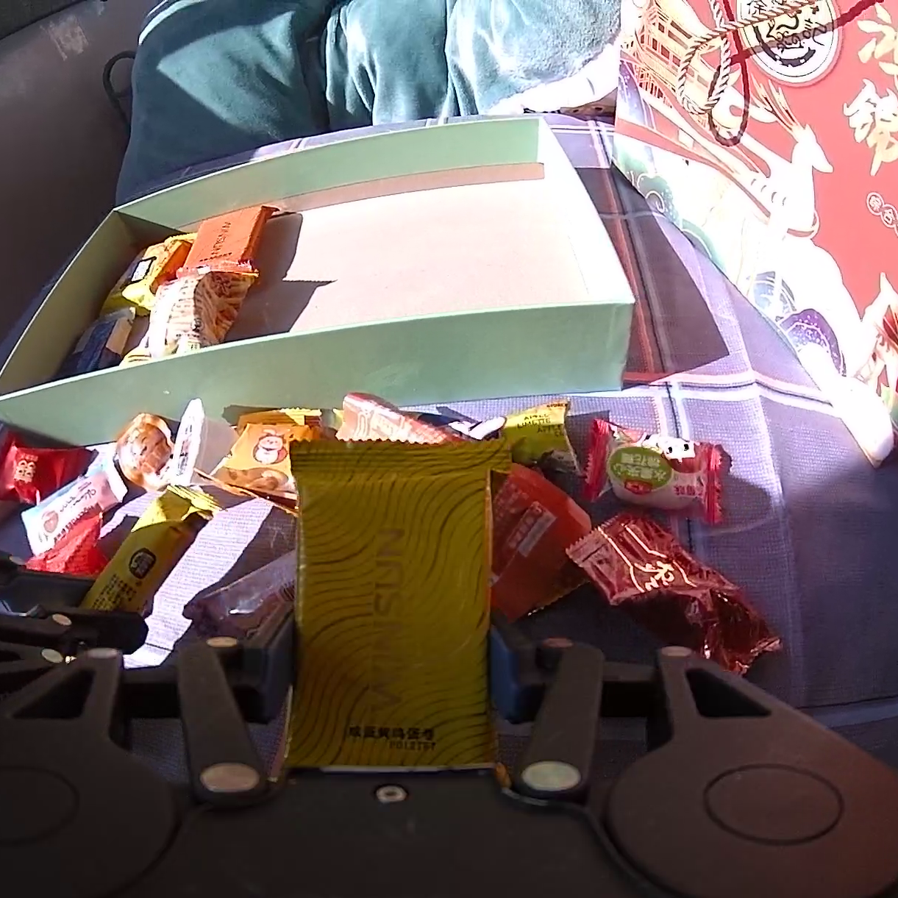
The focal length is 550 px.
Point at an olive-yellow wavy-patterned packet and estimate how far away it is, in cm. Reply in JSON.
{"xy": [392, 580], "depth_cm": 12.7}
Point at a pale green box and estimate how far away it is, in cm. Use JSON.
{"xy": [440, 345], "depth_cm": 24.0}
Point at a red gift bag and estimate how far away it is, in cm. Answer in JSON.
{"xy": [821, 206], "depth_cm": 18.6}
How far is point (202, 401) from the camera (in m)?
0.280
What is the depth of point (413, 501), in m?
0.134
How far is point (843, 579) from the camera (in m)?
0.181
